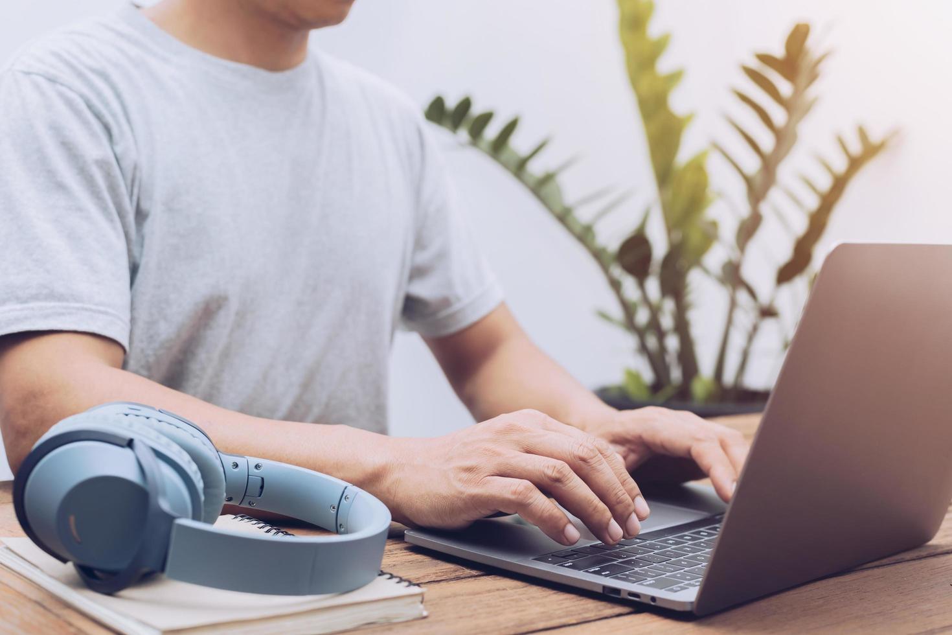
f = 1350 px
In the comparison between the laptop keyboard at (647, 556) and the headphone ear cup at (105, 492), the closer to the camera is the headphone ear cup.
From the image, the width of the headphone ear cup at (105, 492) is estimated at 8.4 centimetres.
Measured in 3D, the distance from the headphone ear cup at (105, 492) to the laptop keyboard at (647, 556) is 28.1 centimetres.
